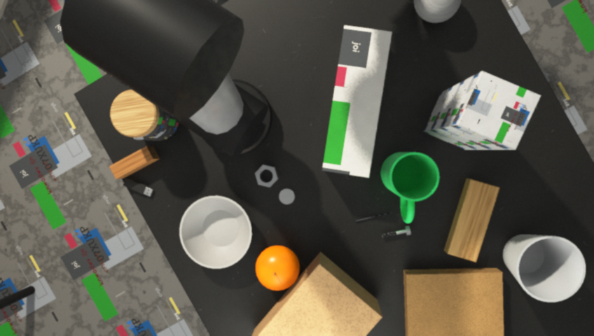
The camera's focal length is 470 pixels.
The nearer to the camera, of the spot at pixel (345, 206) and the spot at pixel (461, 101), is the spot at pixel (461, 101).
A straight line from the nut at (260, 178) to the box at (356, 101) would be 0.194 m long.
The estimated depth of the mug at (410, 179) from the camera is 0.727 m.
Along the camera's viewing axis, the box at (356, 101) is 0.659 m out.
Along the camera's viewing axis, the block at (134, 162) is 0.733 m out.
